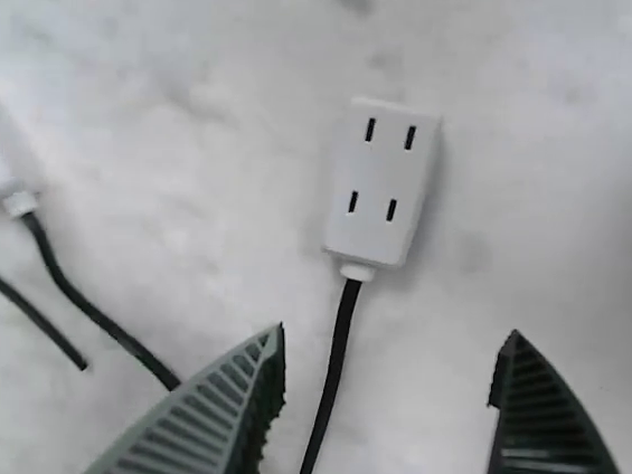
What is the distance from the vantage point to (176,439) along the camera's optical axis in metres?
0.091

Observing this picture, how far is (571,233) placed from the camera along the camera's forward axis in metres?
0.160

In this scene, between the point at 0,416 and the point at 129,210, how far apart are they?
105mm

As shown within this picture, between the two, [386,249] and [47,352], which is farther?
[47,352]

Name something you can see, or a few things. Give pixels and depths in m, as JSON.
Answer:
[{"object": "white worktop", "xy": [538, 81], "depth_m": 0.151}]

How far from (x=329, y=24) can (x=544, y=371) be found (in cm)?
11.1

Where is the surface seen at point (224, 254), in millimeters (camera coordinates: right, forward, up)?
(-31, 172, -6)

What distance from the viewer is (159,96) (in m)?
0.162

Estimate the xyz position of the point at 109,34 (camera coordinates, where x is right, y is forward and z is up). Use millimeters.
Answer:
(-65, 159, 63)

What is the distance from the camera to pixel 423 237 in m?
0.164

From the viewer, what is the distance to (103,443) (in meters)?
0.196

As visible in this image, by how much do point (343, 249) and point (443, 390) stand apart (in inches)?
2.52

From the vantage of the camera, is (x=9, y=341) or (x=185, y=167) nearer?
(x=185, y=167)

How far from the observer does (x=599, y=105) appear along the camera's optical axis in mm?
151

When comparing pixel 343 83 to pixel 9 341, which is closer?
pixel 343 83

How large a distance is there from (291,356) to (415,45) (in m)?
0.109

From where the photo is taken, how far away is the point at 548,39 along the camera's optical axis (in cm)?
14.8

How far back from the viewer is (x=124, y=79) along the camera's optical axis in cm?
16.1
